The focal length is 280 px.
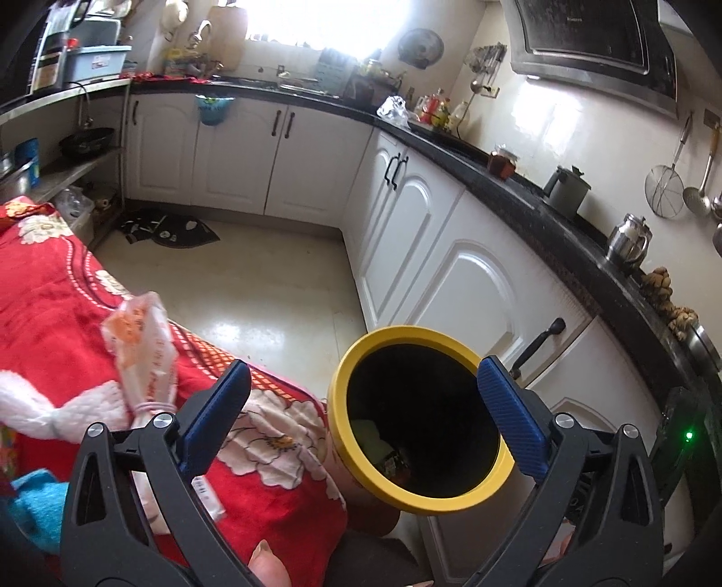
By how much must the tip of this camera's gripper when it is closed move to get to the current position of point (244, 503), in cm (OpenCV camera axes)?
(-7.7, 10.9, 0.1)

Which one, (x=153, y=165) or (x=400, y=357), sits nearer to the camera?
(x=400, y=357)

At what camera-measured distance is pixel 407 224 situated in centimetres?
79.7

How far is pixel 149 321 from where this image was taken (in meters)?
0.149

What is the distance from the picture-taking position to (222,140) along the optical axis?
104.1 centimetres

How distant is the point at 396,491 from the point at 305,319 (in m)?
0.879

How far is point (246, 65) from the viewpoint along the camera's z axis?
3.920 feet

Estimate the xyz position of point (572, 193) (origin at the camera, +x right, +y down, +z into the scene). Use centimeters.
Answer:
(66.8, -29.9, 65.2)

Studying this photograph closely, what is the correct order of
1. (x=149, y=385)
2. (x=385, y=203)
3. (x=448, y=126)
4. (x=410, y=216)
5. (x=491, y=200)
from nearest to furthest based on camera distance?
(x=149, y=385) < (x=491, y=200) < (x=410, y=216) < (x=385, y=203) < (x=448, y=126)

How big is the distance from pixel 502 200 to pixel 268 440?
0.460 metres

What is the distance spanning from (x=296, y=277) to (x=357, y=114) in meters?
0.804

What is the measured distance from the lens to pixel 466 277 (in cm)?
52.4

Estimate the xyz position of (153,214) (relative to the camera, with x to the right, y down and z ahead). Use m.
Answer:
(-1.105, -0.388, 1.138)

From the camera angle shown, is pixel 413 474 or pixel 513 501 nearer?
pixel 513 501

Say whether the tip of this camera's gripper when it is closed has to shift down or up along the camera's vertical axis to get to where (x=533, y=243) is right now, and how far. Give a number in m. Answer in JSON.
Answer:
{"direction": "up", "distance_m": 0.103}

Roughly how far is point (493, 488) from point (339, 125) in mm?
1346

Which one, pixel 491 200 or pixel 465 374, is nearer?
pixel 465 374

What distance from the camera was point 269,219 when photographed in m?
1.388

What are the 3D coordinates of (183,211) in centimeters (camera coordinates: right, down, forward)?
(-95.0, -40.7, 122.8)

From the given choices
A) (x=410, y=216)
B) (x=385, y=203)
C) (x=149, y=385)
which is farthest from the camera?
(x=385, y=203)

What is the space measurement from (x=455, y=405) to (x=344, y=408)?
0.233 m

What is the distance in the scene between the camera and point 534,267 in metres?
0.367

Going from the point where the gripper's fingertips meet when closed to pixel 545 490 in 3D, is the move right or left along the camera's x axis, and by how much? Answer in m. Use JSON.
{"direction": "right", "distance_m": 0.042}

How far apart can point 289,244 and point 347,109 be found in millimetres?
732

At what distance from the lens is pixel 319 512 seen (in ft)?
0.552

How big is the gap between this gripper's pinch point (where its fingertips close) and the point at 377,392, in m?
0.368

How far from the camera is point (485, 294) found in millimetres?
468
